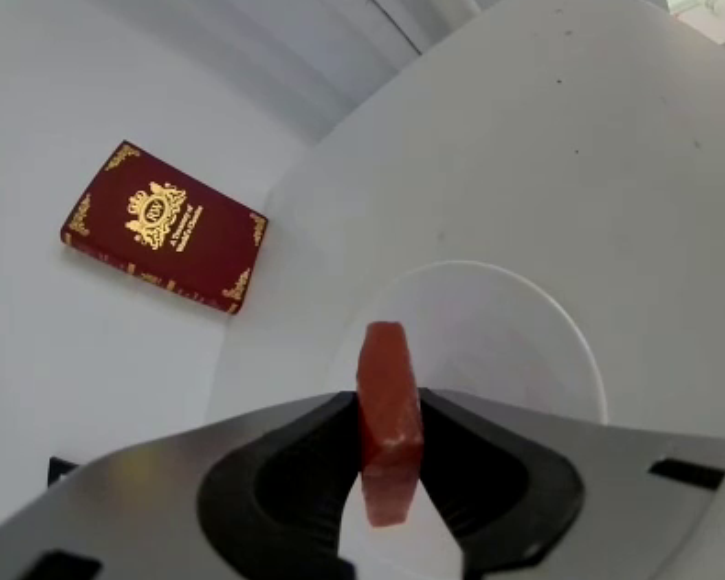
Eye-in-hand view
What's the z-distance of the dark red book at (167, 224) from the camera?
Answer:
approx. 0.346 m
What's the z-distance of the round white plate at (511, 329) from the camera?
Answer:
approx. 0.116 m
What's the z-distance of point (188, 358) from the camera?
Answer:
approx. 0.371 m
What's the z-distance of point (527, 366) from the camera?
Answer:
approx. 0.107 m
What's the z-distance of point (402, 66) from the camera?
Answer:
approx. 0.552 m
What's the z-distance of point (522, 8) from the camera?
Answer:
approx. 0.164 m
